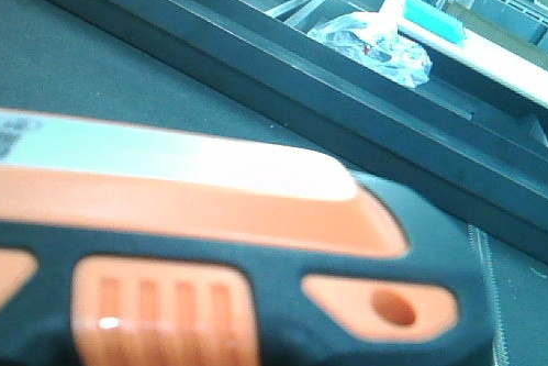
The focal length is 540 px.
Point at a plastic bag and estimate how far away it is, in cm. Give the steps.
Location: (366, 36)
Edge pixels: (334, 19), (429, 69)
Size in the image = √((429 - 334)² + (69 - 19)²) = 107 px
Real size ≈ 26.9 cm
Depth = focal length × real size / size in the image = 540 × 26.9 / 107 = 135.8 cm
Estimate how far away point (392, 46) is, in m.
1.332
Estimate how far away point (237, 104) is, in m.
0.720
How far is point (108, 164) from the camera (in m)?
0.073
